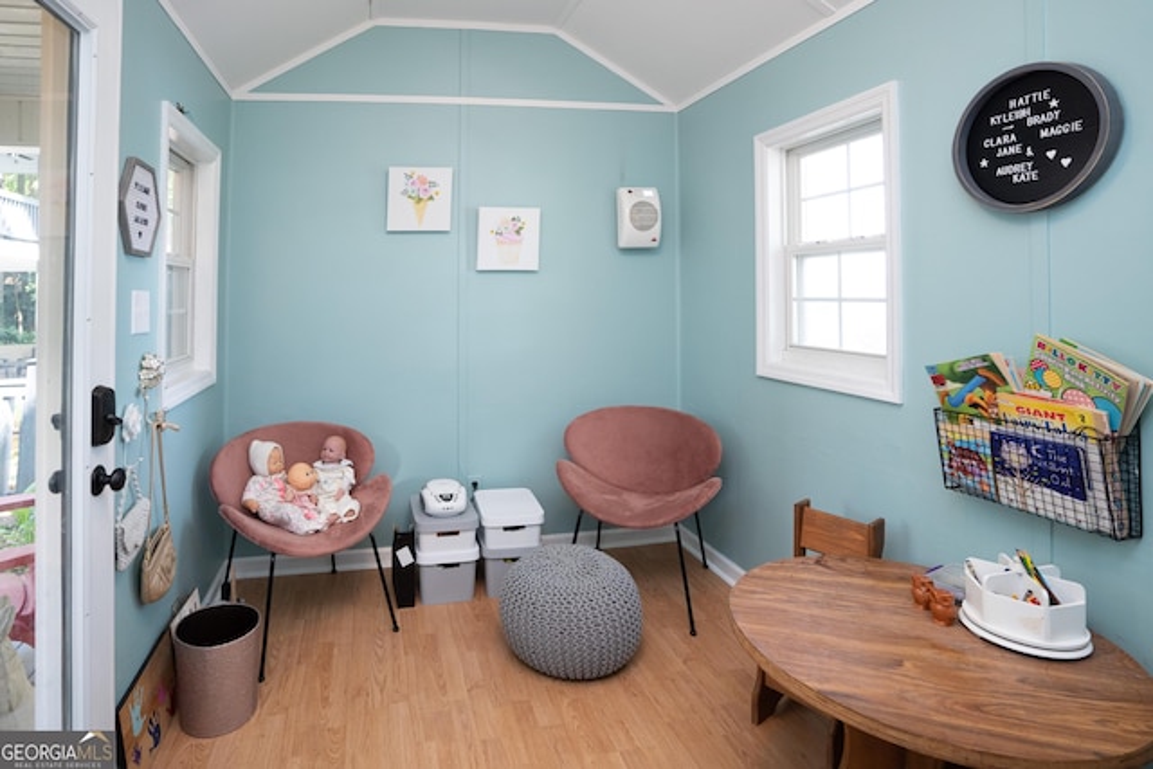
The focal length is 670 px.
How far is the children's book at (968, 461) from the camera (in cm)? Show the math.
Endpoints: (961, 414), (968, 493)
Actual size ≈ 22.3 cm
Apparent size = √((968 − 961)² + (493 − 414)²) = 79 px
Depth = focal length × actual size / apparent size = 670 × 22.3 / 79 = 189.1 cm
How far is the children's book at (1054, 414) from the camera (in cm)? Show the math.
Endpoints: (996, 403), (1109, 425)
Actual size ≈ 28.0 cm
Apparent size = √((1109 − 996)² + (425 − 403)²) = 115 px
Depth = focal length × actual size / apparent size = 670 × 28.0 / 115 = 163.1 cm
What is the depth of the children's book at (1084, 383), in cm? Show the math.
Endpoints: (1029, 357), (1127, 407)
Actual size ≈ 26.1 cm
Apparent size = √((1127 − 1029)² + (407 − 357)²) = 110 px
Depth = focal length × actual size / apparent size = 670 × 26.1 / 110 = 159.0 cm
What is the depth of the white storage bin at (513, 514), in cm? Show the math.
Endpoints: (477, 513), (544, 513)
Actual size ≈ 31.1 cm
Apparent size = 544 − 477 = 67 px
Depth = focal length × actual size / apparent size = 670 × 31.1 / 67 = 311.0 cm
